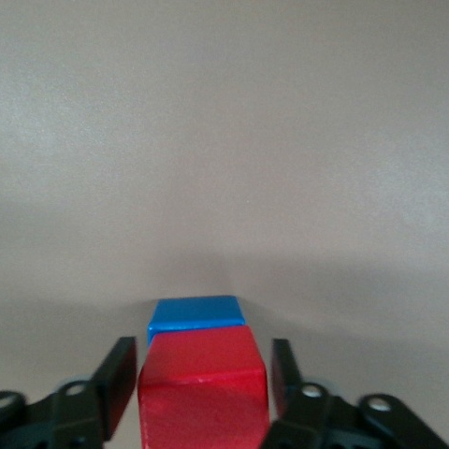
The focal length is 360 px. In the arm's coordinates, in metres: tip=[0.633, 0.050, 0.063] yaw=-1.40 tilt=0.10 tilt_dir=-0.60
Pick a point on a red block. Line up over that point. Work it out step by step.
Red block: pixel (203, 398)
Where the gripper would land: (206, 357)
Error right in the image ≈ -0.001 m
Error up in the image ≈ -0.002 m
Image right, in the arm's axes = (cos(yaw), sin(yaw)) = (cos(-1.40), sin(-1.40)) = (0.170, -0.985)
Image up, in the arm's axes = (-sin(yaw), cos(yaw)) = (0.985, 0.170)
Move = error right * image right + error up * image up = -0.001 * (0.170, -0.985) + (-0.002) * (0.985, 0.170) = (-0.002, 0.001) m
Goal = tip + move = (0.633, 0.050) + (-0.002, 0.001) = (0.631, 0.051) m
Distance to move = sqrt((-0.002)^2 + 0.001^2) = 0.002 m
Lined up before moving (within 0.02 m)? 0.002 < 0.02, so yes
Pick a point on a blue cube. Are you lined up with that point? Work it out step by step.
Blue cube: pixel (195, 313)
Where the gripper would land: (206, 357)
Error right in the image ≈ -0.006 m
Error up in the image ≈ 0.012 m
Image right, in the arm's axes = (cos(yaw), sin(yaw)) = (cos(-1.40), sin(-1.40)) = (0.170, -0.985)
Image up, in the arm's axes = (-sin(yaw), cos(yaw)) = (0.985, 0.170)
Move = error right * image right + error up * image up = -0.006 * (0.170, -0.985) + 0.012 * (0.985, 0.170) = (0.011, 0.008) m
Goal = tip + move = (0.633, 0.050) + (0.011, 0.008) = (0.644, 0.058) m
Distance to move = sqrt(0.011^2 + 0.008^2) = 0.014 m
Lined up (within 0.02 m)? 0.014 < 0.02, so yes
